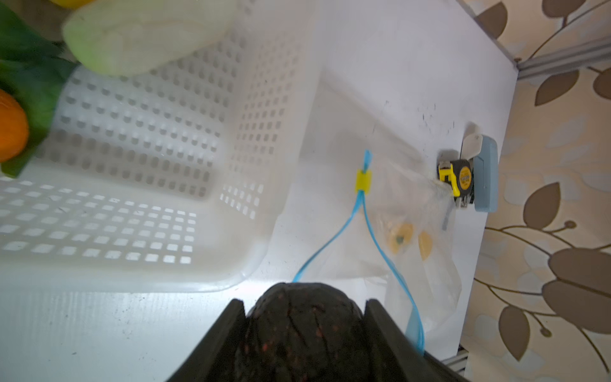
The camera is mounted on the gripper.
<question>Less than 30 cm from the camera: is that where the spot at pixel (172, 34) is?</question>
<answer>yep</answer>
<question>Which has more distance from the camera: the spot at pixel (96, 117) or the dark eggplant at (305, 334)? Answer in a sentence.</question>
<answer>Comparing the spot at pixel (96, 117) and the dark eggplant at (305, 334), the more distant object is the spot at pixel (96, 117).</answer>
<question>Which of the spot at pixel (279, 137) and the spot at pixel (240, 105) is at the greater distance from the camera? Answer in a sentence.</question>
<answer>Seen from the camera, of the spot at pixel (279, 137) and the spot at pixel (240, 105) the further one is the spot at pixel (240, 105).</answer>
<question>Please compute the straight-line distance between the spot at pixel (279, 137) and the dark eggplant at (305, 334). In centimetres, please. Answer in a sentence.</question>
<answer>As the crow flies, the spot at pixel (279, 137) to the dark eggplant at (305, 334) is 13 cm.</answer>
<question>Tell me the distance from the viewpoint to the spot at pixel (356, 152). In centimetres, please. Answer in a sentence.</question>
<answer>The z-distance from the camera to the spot at pixel (356, 152) is 33 cm.</answer>
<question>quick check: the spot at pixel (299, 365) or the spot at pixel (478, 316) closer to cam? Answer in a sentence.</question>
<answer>The spot at pixel (299, 365) and the spot at pixel (478, 316) differ in depth, and the closer of them is the spot at pixel (299, 365).</answer>
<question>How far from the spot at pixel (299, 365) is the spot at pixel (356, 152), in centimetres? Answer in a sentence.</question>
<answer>Measured in 3D, the distance from the spot at pixel (356, 152) to the spot at pixel (299, 365) is 29 cm.</answer>
